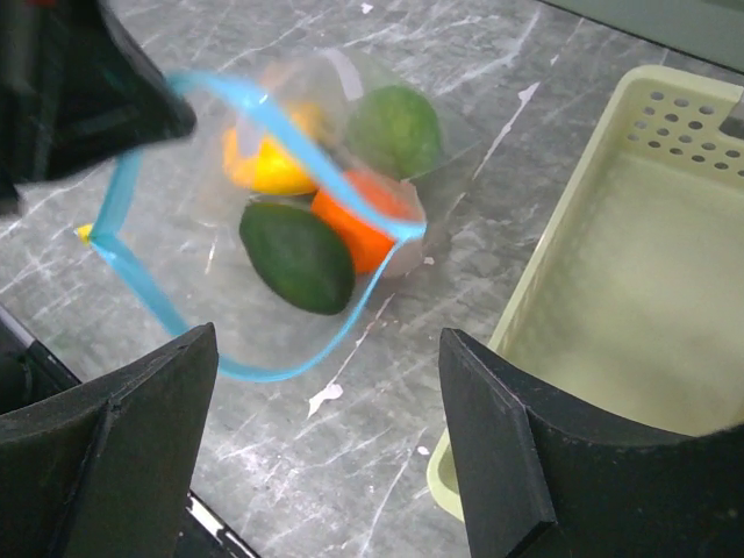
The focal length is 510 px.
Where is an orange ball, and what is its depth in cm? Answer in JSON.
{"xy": [370, 244], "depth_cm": 33.7}
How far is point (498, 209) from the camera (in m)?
0.396
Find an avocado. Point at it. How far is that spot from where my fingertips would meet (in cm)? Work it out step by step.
Where the fingertips would meet: pixel (327, 340), depth ≈ 14.9 cm
Avocado: pixel (299, 255), depth ≈ 31.2 cm
Ahead = object depth - fingertip depth = 31.2 - 14.9 = 16.3 cm
Right of the fingertips ≈ -2.4 cm
Down from the fingertips ≈ -3.2 cm
Straight-line distance = √(ahead² + right² + down²) = √(16.3² + (-2.4)² + (-3.2)²) = 16.8 cm
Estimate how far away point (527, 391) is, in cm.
9.3
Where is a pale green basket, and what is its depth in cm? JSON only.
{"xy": [669, 310], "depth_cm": 34.7}
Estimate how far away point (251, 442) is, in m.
0.393
